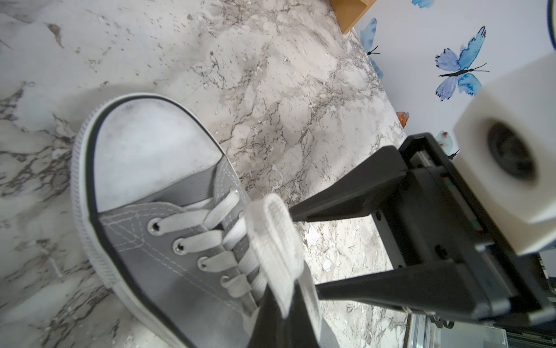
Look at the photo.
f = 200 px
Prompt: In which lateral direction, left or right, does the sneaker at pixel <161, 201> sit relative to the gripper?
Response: left

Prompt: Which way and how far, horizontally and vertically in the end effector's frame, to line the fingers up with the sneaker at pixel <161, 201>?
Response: 2.5 in to the left, 1.2 in up

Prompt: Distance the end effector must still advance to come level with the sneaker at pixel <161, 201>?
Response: approx. 0.9 in

